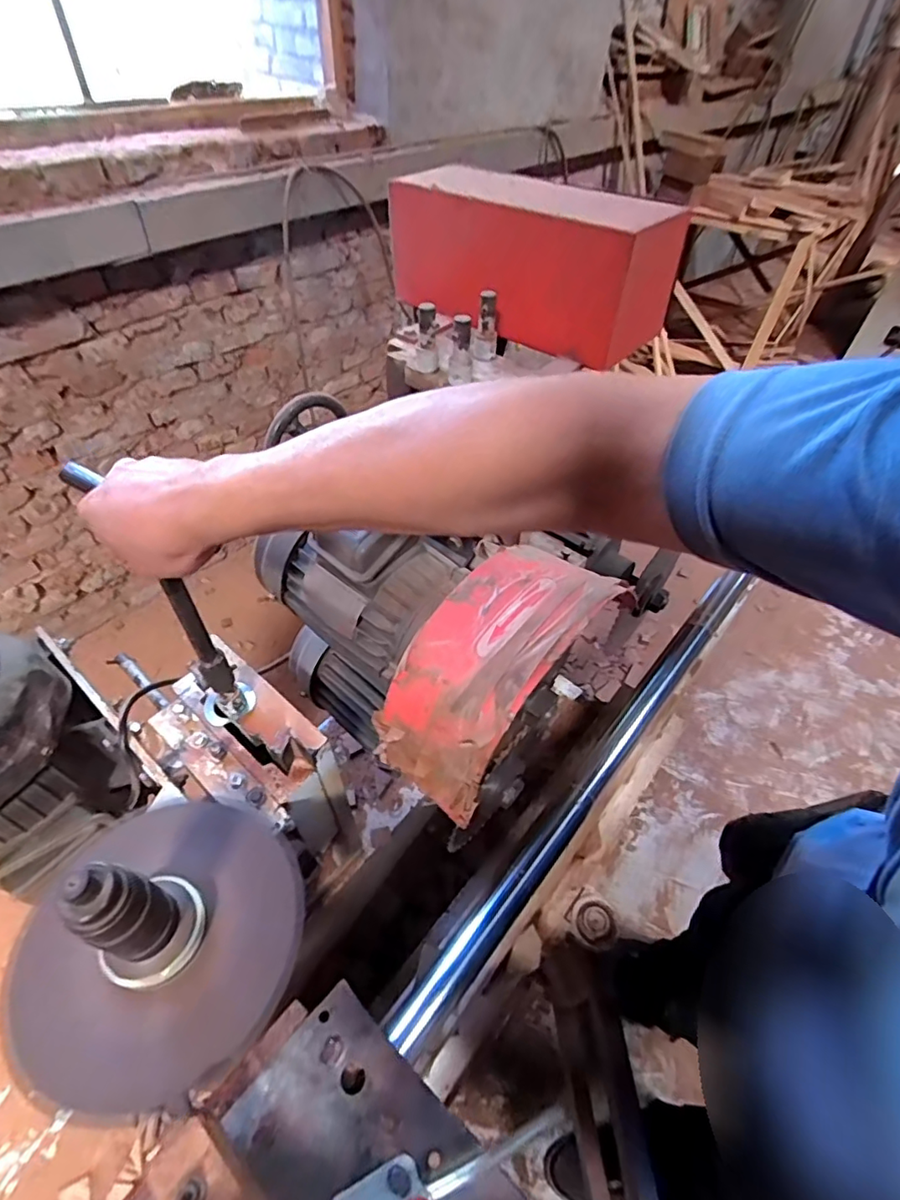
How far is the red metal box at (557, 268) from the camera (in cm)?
64.8
